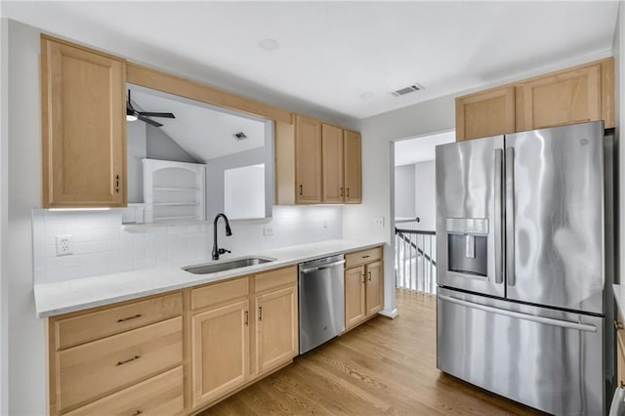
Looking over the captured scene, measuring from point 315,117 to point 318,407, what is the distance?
2.94 meters

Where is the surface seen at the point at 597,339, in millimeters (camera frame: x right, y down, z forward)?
(1695, 782, 1781)

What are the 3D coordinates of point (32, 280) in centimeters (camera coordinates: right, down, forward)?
(-168, 44, 180)

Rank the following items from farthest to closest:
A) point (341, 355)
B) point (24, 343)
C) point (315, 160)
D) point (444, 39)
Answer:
point (315, 160)
point (341, 355)
point (444, 39)
point (24, 343)

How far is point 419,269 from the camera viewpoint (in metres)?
4.73

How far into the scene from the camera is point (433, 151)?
6.52 metres

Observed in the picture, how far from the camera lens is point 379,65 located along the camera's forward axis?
246 cm

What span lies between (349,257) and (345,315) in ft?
2.02

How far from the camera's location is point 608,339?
1784mm

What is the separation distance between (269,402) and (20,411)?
4.74 ft

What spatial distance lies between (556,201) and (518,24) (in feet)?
3.77

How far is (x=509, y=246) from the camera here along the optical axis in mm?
2066

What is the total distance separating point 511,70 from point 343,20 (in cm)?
167

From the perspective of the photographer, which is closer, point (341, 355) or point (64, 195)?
point (64, 195)

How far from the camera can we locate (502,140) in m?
2.12

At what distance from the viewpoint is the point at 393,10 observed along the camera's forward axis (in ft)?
5.74

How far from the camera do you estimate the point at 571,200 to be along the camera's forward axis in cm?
185

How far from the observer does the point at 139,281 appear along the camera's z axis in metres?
1.92

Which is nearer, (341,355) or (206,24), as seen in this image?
(206,24)

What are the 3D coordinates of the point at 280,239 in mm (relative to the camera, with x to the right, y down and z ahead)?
(-358, 358, 3373)

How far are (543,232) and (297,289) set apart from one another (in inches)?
74.0

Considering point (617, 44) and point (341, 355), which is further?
point (341, 355)

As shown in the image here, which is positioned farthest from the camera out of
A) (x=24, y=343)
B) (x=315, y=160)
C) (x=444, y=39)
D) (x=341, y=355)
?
(x=315, y=160)
